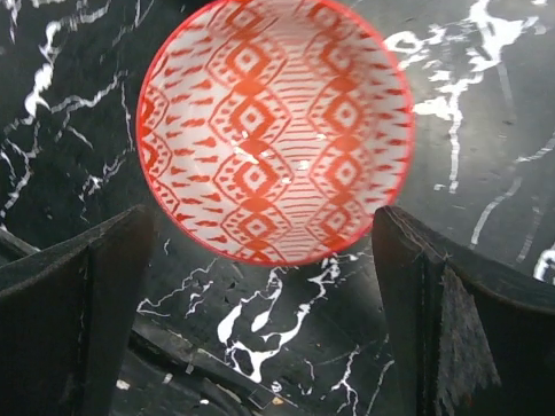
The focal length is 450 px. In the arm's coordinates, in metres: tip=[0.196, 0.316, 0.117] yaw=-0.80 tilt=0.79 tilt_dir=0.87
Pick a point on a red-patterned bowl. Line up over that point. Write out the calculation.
Red-patterned bowl: at (275, 122)
Where the gripper would land: (281, 181)
Offset right in the image: about -0.004 m
Offset up in the image: about 0.030 m
Image right, in the arm's axes = (cos(yaw), sin(yaw)) = (cos(-0.80), sin(-0.80)) = (0.697, -0.717)
Image up, in the arm's axes = (-sin(yaw), cos(yaw)) = (0.717, 0.697)
Move = offset right * image right + offset up * image up = -0.004 * (0.697, -0.717) + 0.030 * (0.717, 0.697) = (0.019, 0.024) m
New position = tip + move = (0.196, 0.316) + (0.019, 0.024) = (0.215, 0.340) m
Distance to move = sqrt(0.019^2 + 0.024^2) = 0.031 m
Lined up before the move (within 0.02 m)? 0.031 >= 0.02, so no
